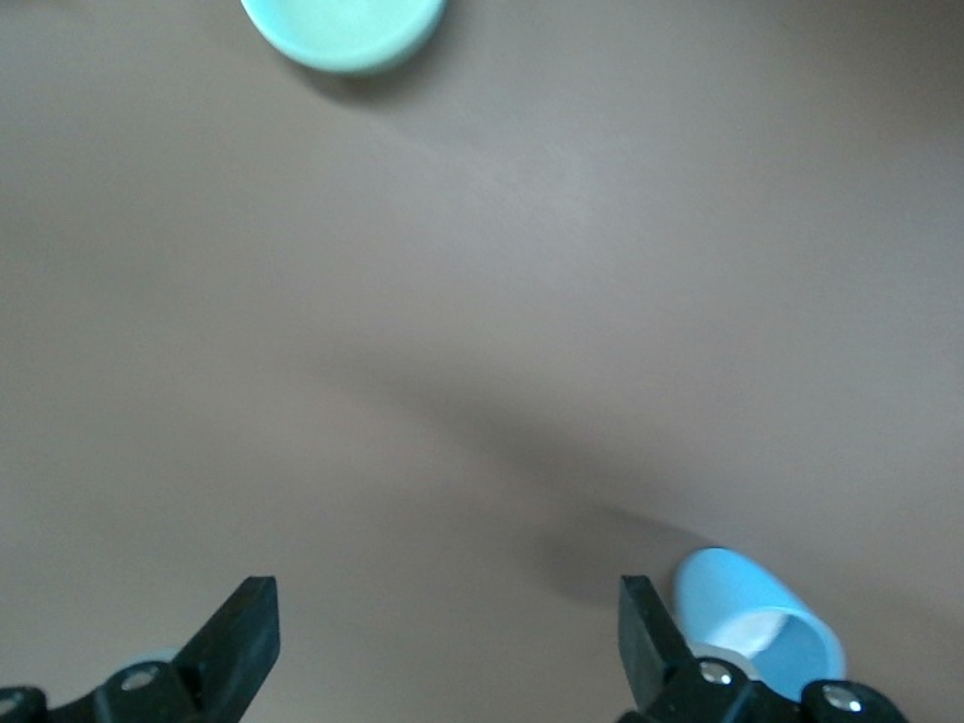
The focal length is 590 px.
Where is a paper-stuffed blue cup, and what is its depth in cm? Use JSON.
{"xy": [734, 606], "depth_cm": 34.7}
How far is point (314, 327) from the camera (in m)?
0.434
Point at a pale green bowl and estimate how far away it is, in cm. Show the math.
Position in the image: (336, 36)
Opposite edges: (264, 36), (428, 36)
Apparent size = 428 − 264 = 164 px
Real size ≈ 10.2 cm
Distance from the camera = focal length × real size ÷ apparent size = 590 × 10.2 ÷ 164 = 36.7 cm
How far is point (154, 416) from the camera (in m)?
0.455
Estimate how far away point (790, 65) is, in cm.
38.2
